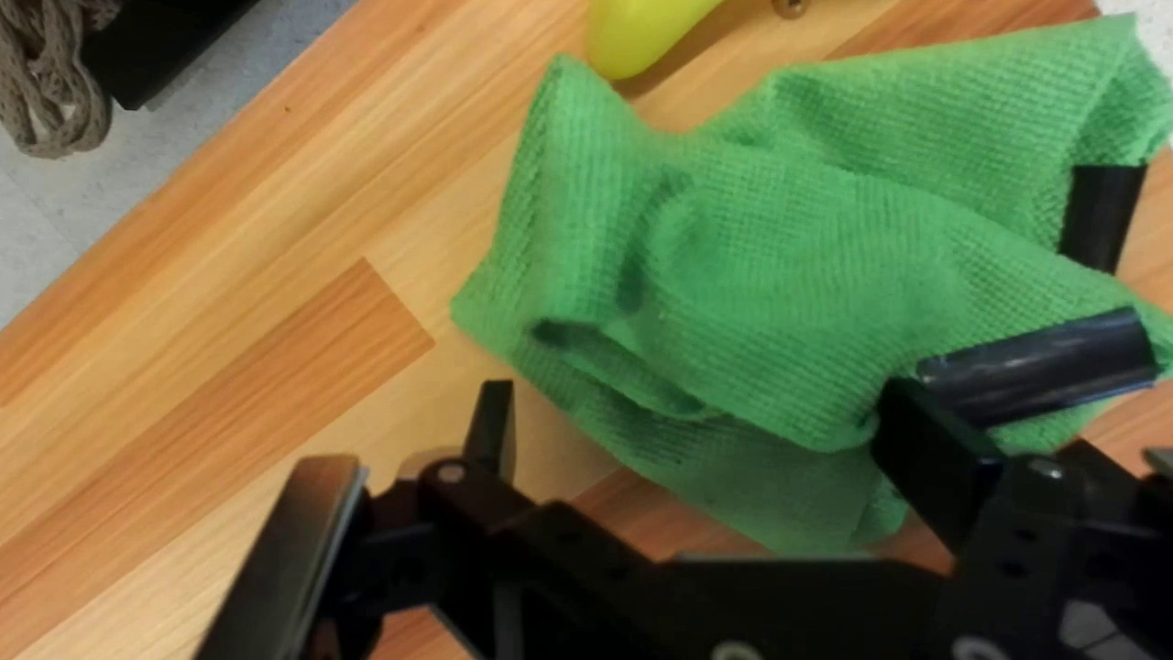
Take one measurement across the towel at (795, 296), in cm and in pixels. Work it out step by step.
True span ≈ 15.6 cm
Edges: (454, 321), (1106, 274)
Span in pixels = √((1106 - 454)² + (321 - 274)²) = 654 px
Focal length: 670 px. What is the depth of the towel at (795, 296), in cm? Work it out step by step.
Depth = focal length × true span / span in pixels = 670 × 15.6 / 654 = 16.0 cm
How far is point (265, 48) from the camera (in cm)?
75.1
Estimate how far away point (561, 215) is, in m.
0.150
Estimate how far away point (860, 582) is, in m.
0.091
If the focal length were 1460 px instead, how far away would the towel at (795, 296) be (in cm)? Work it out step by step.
Depth = focal length × true span / span in pixels = 1460 × 15.6 / 654 = 34.8 cm
